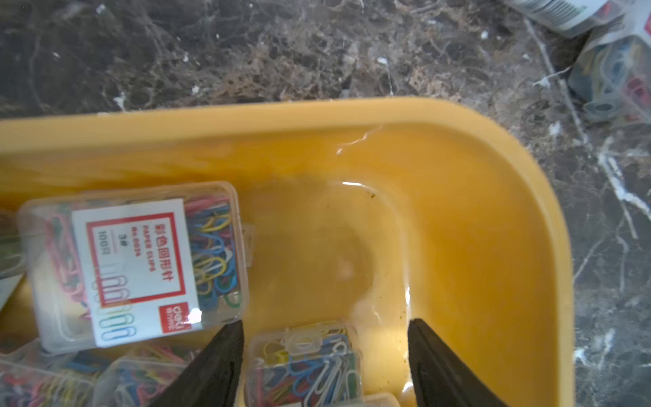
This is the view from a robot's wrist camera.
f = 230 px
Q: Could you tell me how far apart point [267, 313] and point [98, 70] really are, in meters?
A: about 0.128 meters
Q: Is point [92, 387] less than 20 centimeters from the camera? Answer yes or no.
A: yes
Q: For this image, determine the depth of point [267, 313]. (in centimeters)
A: about 11.4 centimeters
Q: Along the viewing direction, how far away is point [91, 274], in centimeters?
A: about 7.8 centimeters
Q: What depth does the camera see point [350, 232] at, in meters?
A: about 0.118 meters
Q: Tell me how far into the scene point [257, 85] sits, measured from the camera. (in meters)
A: about 0.109 meters
